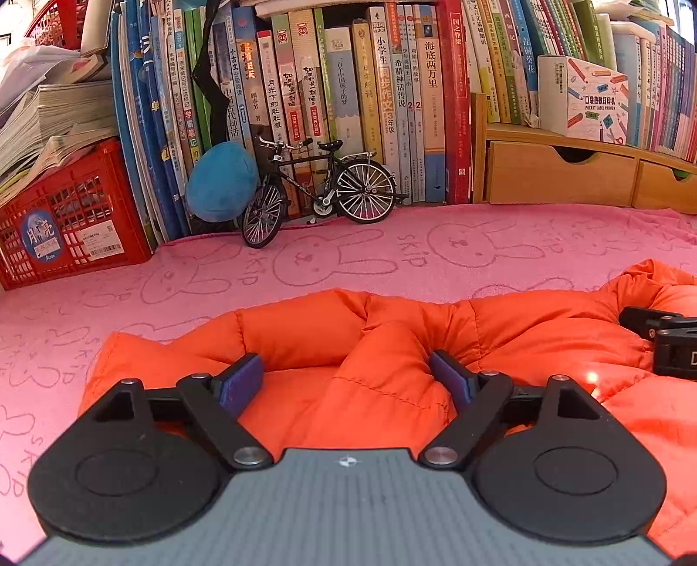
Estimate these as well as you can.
What's the distance to point column 481, row 399 from the camera position? Round it. Say it as you would aloud. -> Eight centimetres.
Depth reading at point column 104, row 302? Round it. Say it as you would aloud. -> Twenty-five centimetres.
What is the distance between the camera and point column 584, row 178? Round it. Say it as you would aloud. -> Twenty-nine centimetres.
